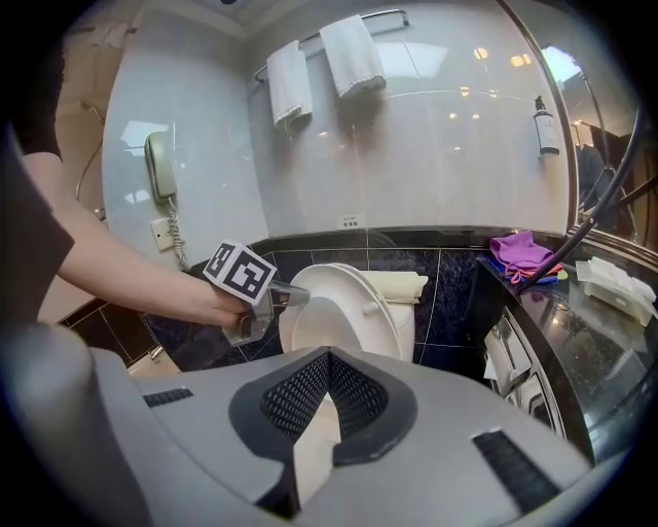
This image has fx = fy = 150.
| the surface at (312,188) depth (centimeters) | 51.6 |
| nearer item, the surface at (439,183) vs the surface at (211,218) | surface at (439,183) |
| the surface at (411,275) to the surface at (417,287) dist (centimeters) | 4.1 |
| the surface at (430,201) range from camera (centimeters) | 37.5 |
| depth of the surface at (406,182) (centimeters) | 38.5 |
| camera-to-surface at (411,275) distance (centimeters) | 43.0 |
